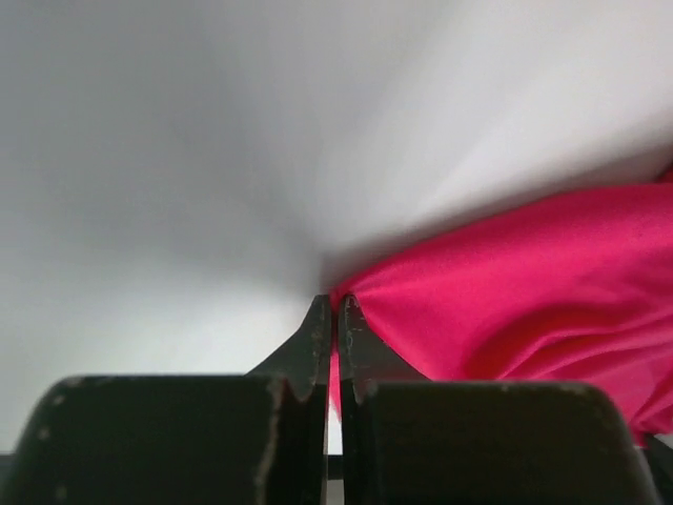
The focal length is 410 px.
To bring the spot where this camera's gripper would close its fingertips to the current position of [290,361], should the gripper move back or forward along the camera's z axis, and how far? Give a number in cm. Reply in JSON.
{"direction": "back", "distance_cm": 6.2}

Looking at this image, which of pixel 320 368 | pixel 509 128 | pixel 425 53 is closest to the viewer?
pixel 320 368

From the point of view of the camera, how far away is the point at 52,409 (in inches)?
1.33

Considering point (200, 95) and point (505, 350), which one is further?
point (505, 350)

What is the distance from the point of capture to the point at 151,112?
0.315 ft

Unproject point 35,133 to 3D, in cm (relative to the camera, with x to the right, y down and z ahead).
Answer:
(-6.8, -2.7, 9.2)

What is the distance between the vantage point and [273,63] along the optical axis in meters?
0.10

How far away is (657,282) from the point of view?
0.598ft

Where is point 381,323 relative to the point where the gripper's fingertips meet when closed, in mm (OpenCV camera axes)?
(19, 11, 16)

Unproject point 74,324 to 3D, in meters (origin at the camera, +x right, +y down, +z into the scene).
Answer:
(-0.085, 0.023, 0.132)

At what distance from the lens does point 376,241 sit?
0.482 ft

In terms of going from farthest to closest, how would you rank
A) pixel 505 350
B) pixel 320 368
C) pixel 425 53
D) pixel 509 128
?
pixel 505 350 → pixel 509 128 → pixel 425 53 → pixel 320 368

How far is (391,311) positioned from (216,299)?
0.07 m

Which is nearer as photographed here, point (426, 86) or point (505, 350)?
point (426, 86)

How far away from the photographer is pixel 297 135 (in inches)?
4.36

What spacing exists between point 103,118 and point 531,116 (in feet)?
0.40

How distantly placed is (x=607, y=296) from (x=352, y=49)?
161 mm

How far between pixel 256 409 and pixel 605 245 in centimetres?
17.1

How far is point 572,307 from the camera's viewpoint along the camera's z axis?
7.32 inches

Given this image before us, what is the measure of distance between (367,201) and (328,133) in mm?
29

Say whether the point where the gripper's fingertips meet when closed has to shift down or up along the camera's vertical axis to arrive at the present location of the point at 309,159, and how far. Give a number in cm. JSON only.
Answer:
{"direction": "up", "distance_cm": 4.4}

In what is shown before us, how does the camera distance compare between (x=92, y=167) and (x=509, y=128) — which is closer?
(x=92, y=167)

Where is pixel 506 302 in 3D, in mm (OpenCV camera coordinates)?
(73, 22, 178)

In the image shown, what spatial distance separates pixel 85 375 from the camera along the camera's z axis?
155 millimetres

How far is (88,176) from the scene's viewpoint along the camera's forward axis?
4.00 inches

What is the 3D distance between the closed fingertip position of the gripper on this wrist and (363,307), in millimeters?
15

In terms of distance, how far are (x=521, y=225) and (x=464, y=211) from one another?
0.02 metres
